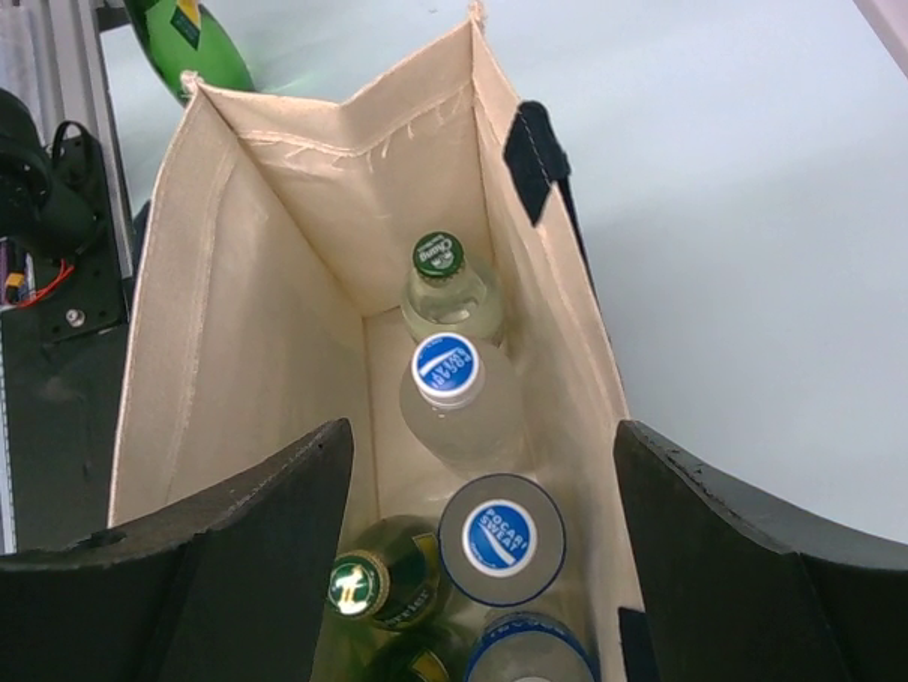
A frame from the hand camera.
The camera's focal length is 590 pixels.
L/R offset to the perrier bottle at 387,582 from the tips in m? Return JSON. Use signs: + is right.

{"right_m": -0.043}

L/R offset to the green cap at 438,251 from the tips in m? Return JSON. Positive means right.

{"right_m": -0.024}

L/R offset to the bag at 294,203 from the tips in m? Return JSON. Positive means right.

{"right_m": -0.102}

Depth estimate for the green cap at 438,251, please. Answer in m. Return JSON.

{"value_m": 0.310}

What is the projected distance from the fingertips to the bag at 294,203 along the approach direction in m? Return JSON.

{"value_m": 0.183}

